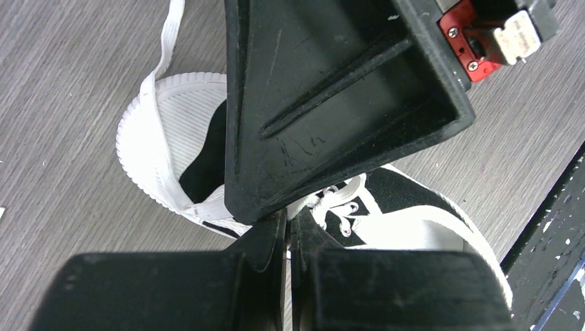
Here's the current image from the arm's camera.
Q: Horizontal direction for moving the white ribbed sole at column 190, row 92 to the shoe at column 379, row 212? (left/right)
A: right
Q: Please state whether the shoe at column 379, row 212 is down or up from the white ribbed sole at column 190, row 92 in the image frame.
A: down
